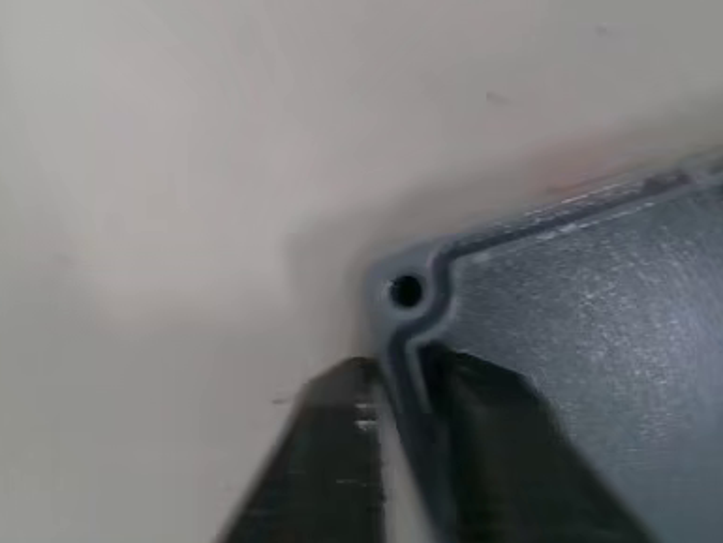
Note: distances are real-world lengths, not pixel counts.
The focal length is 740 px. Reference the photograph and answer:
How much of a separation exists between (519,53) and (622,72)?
0.01 meters

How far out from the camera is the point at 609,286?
0.337 feet

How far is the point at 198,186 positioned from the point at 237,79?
15 millimetres

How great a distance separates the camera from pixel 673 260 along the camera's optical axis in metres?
0.10

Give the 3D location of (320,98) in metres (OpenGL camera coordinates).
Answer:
(-0.005, 0.022, -0.098)

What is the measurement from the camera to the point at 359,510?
2.58 inches

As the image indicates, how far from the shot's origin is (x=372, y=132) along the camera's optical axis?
9.9 cm

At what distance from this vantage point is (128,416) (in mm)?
98

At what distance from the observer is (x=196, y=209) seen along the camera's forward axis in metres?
0.10

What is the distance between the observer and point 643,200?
0.331 feet

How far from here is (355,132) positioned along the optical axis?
0.10 meters

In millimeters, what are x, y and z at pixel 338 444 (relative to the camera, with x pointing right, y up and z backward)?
(-2, -18, -74)

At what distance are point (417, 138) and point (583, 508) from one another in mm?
53

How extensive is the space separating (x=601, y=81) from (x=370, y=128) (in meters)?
0.03

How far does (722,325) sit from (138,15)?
0.291 feet

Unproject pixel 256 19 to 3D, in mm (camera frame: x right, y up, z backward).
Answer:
(-13, 32, -97)

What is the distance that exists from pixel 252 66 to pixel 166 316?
0.03 m

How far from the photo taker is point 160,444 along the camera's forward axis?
0.10 meters
